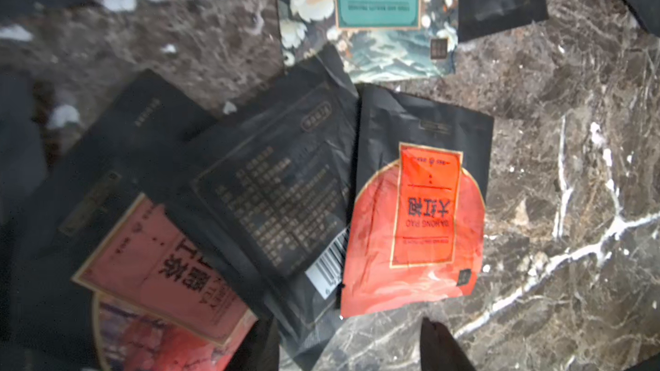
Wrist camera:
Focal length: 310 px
Left or right: where is the barcoded black sachet located at (259,204) relative to the jaws?
Left.

How deep is the barcoded black sachet located at (259,204) relative to the fingertips, in the gripper's pointing direction (inches)? A rough figure will do.
1 inch.

Compute the up-down displacement of the barcoded black sachet located at (259,204) from the gripper's pointing axis in the gripper's own frame. Answer in inches. A rough figure will do.
1 inch up.

